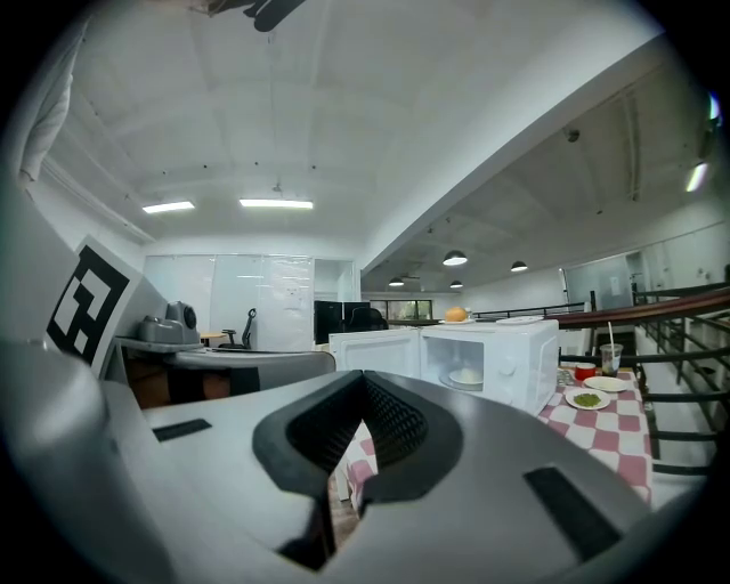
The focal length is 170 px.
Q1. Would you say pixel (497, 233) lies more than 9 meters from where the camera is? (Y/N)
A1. N.

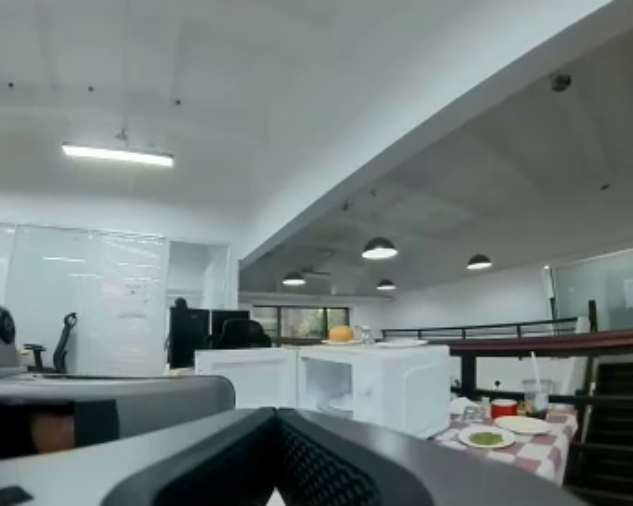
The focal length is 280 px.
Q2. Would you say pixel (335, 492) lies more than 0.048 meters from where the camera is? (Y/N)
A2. Y.

